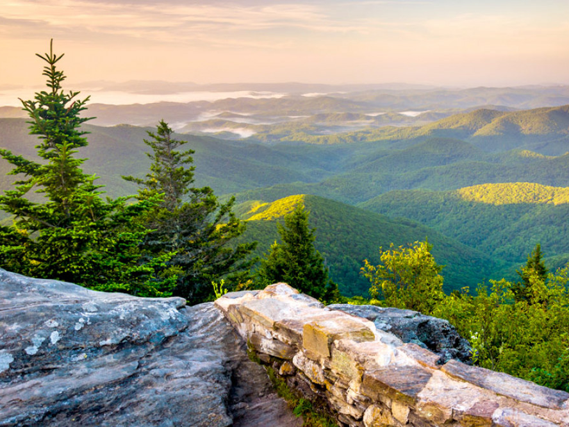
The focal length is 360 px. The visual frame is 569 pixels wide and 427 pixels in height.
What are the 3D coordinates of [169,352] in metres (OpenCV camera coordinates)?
(-3.82, 4.65, 12.11)

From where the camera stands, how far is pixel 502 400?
300 inches

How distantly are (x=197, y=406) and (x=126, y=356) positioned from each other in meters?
2.87

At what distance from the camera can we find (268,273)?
116ft

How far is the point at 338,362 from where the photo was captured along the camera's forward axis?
9.81 m

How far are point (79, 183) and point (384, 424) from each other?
21378 millimetres

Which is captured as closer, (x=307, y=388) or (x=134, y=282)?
(x=307, y=388)

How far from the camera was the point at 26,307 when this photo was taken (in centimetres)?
1141

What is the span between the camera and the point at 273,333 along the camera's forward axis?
1202cm

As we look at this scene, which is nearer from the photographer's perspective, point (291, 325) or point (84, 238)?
point (291, 325)

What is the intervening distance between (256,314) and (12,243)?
15.4m

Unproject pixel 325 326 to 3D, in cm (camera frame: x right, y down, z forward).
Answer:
(125, 341, 1076)

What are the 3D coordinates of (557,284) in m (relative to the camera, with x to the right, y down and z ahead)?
(18.72, 4.92, 23.94)

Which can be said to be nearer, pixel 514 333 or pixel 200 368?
pixel 200 368

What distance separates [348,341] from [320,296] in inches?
953

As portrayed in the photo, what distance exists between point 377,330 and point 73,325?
9228 millimetres

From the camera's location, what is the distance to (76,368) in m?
10.4

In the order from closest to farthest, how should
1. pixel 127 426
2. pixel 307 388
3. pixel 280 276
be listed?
pixel 127 426 < pixel 307 388 < pixel 280 276

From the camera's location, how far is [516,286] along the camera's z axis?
47.7 metres

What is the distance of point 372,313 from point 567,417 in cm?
853

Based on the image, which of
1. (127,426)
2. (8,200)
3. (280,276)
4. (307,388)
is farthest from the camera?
(280,276)

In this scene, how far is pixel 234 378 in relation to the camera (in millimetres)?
11991

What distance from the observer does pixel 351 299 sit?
31.8 metres
